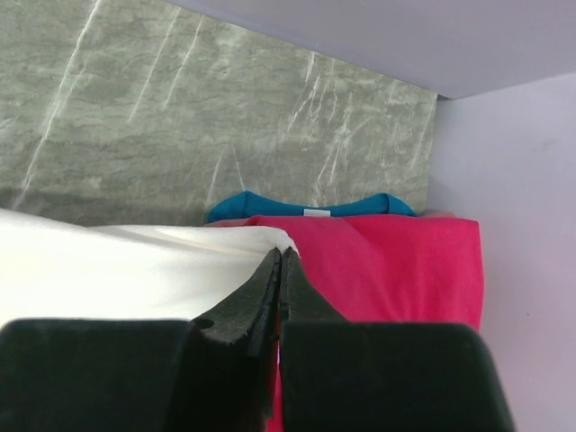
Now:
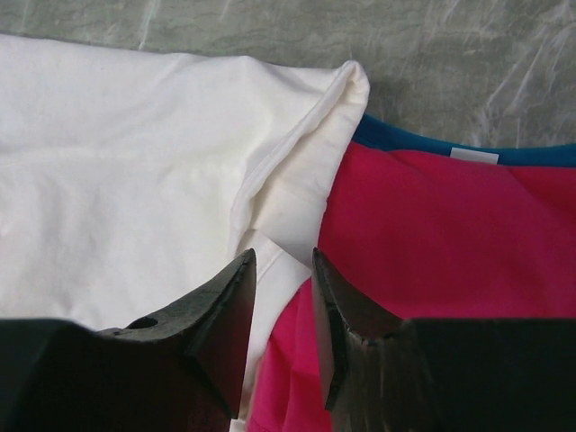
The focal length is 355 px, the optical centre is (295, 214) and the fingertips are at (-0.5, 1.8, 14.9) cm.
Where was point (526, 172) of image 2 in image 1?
[352, 220]
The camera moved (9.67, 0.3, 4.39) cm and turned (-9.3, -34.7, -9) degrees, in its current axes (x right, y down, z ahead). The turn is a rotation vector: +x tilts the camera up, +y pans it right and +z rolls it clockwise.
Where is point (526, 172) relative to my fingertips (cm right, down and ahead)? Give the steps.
In image 1: (352, 220)
Lens distortion: small
Without the rotation = (352, 220) rotated by (9.3, 34.7, 9) degrees = (640, 186)
Disparity in x = 640 − 526 = 114 px
Pixels from centre = 640 − 295 = 345 px
Depth = (focal length × move right − pixels from centre × move ahead) ÷ disparity = (355 × 9.67 − 345 × 4.39) ÷ 114 = (3432.85 − 1514.55) ÷ 114 = 1918.3 ÷ 114 = 16.8 cm
Right of the camera ≈ 11.1 cm
Down from the camera ≈ -2.0 cm
Offset = (right, down, depth) − fingertips = (11.1, -2.0, 16.8) − (-0.5, 1.8, 14.9) = (11.6, -3.8, 1.9) cm
Between the fingers? no
